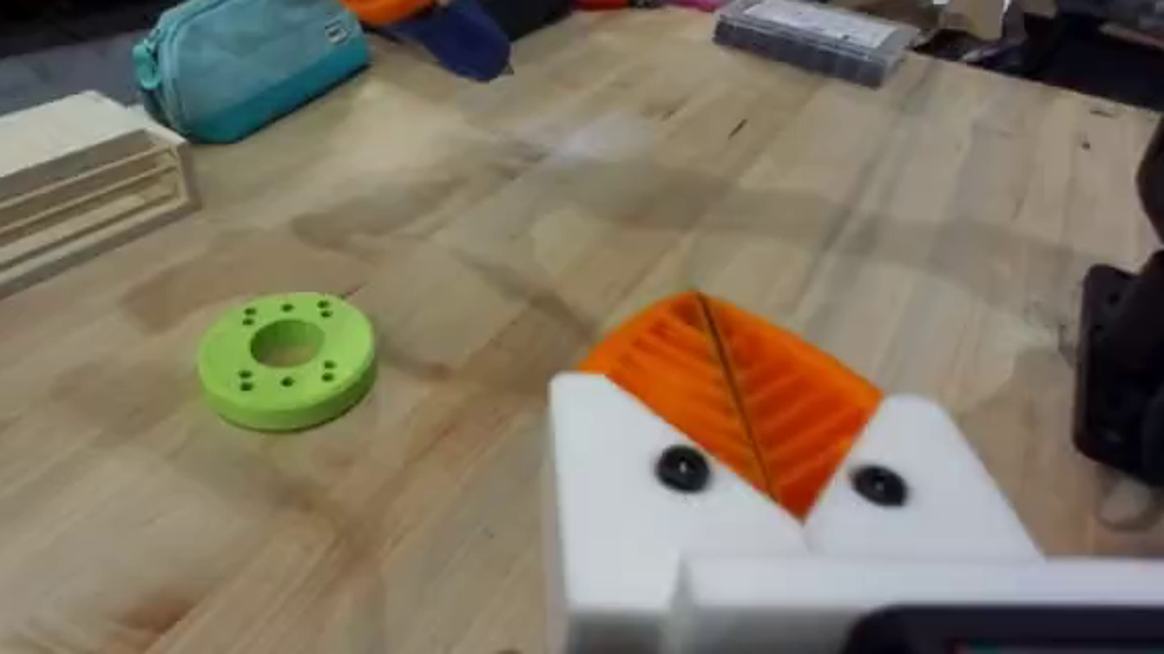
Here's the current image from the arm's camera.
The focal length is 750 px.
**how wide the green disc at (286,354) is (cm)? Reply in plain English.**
For the green disc at (286,354), the width is 8.4 cm.

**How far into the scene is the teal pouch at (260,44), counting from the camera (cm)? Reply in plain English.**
From the lens, the teal pouch at (260,44) is about 60.3 cm away.

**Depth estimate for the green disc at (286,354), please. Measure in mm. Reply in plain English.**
The green disc at (286,354) has a depth from the camera of 402 mm.

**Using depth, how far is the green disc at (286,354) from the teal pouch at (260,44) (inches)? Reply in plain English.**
Going straight from the green disc at (286,354) to the teal pouch at (260,44) covers 12.5 in.

